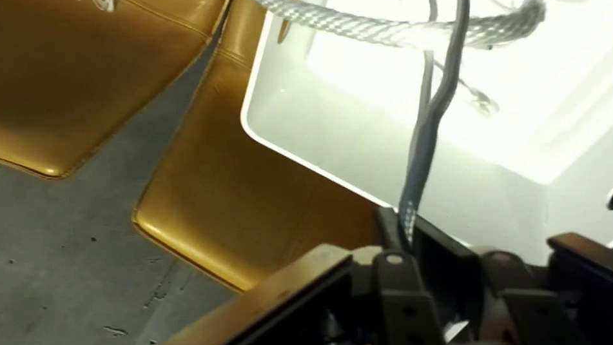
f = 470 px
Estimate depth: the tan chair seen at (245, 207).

54.6 cm

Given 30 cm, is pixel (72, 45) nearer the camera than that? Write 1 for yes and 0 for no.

0

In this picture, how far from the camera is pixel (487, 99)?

55.3 cm

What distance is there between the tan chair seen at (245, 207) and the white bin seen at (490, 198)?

29.1 cm

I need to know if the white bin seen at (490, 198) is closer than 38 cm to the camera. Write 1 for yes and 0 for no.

0

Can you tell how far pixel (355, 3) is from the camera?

54.0 cm

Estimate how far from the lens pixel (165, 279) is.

59.8 cm

